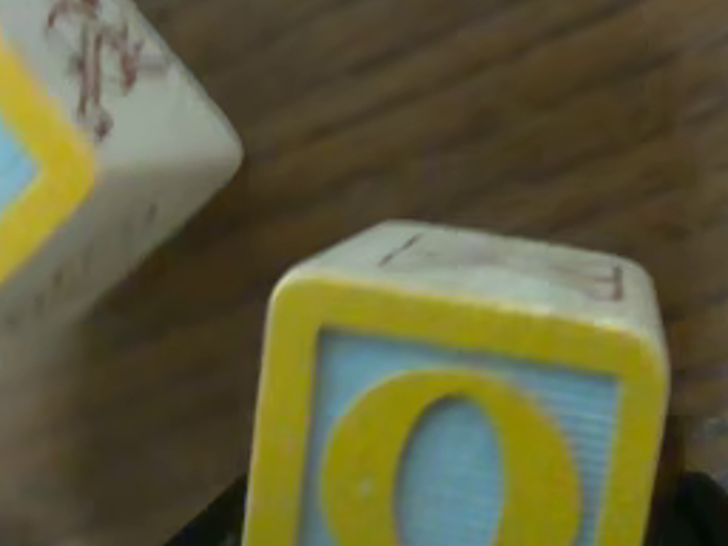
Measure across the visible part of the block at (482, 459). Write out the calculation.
True span ≈ 2.9 cm
Edges: (257, 422), (650, 487)
Span in the image = √((650 − 257)² + (487 − 422)²) = 398 px
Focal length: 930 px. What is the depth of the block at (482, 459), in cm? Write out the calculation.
Distance from the camera = focal length × true span ÷ span in the image = 930 × 2.9 ÷ 398 = 6.8 cm
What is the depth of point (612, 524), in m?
0.07
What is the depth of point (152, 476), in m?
0.11
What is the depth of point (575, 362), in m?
0.07
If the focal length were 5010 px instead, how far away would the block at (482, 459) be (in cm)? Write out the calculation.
Distance from the camera = focal length × true span ÷ span in the image = 5010 × 2.9 ÷ 398 = 36.5 cm
